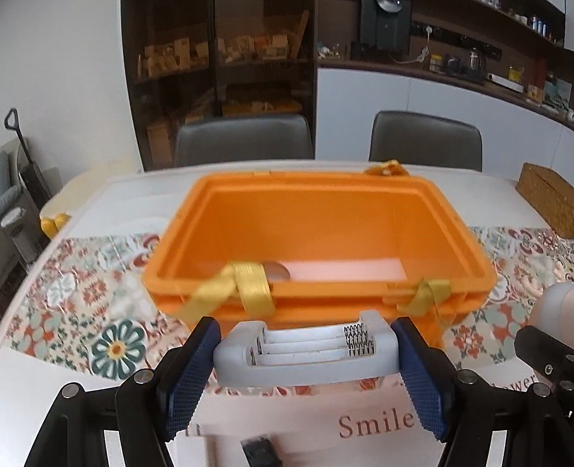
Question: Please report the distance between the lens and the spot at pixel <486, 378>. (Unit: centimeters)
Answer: approx. 24.1 centimeters

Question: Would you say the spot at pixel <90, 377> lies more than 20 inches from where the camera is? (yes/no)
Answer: no

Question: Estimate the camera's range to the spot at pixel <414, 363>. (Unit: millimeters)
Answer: approx. 82 millimeters

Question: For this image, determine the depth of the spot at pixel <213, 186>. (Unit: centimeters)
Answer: approx. 33.7 centimeters

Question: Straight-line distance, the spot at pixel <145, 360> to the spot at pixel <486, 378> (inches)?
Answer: approx. 16.5 inches

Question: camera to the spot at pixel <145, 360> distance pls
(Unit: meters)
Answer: approx. 0.287 meters

